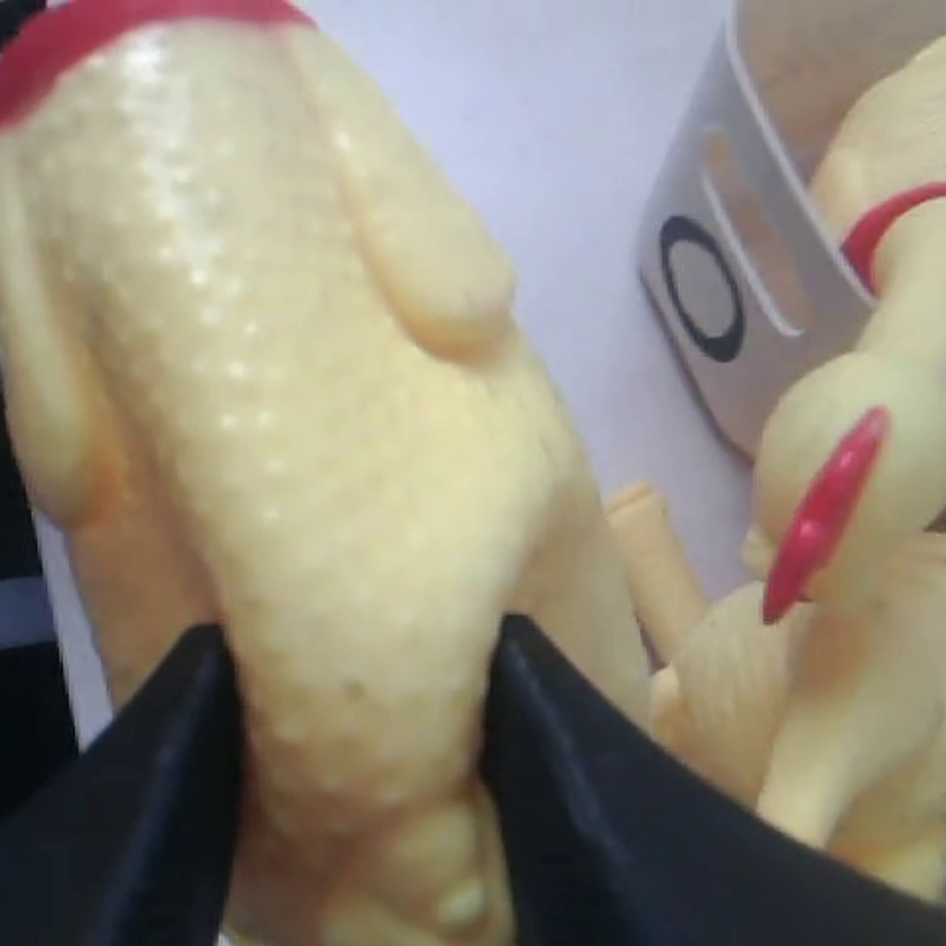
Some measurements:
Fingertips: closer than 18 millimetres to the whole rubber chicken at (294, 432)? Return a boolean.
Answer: false
